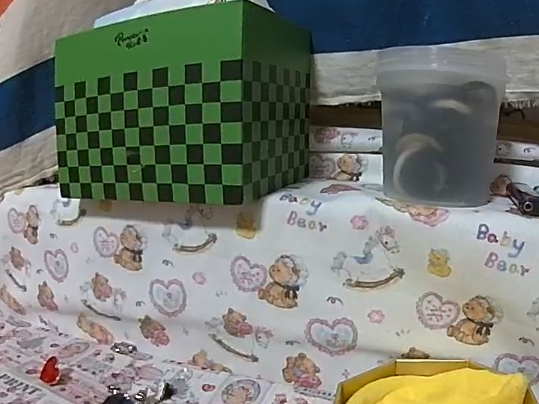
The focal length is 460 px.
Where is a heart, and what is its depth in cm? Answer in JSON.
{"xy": [334, 337], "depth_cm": 31.2}
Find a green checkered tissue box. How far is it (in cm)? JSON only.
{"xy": [189, 105], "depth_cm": 26.8}
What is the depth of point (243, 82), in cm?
25.8
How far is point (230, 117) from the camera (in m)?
0.264
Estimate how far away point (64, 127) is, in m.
0.299
